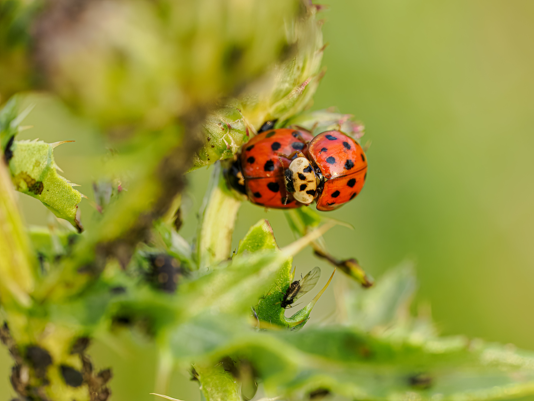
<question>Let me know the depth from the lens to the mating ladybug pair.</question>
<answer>6.1 centimeters</answer>
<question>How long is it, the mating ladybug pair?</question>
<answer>1.1 centimeters</answer>
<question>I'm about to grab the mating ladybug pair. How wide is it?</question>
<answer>0.6 centimeters</answer>
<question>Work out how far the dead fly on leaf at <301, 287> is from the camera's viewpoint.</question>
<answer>4.8 centimeters</answer>
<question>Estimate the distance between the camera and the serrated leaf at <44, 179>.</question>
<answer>4.5 centimeters</answer>
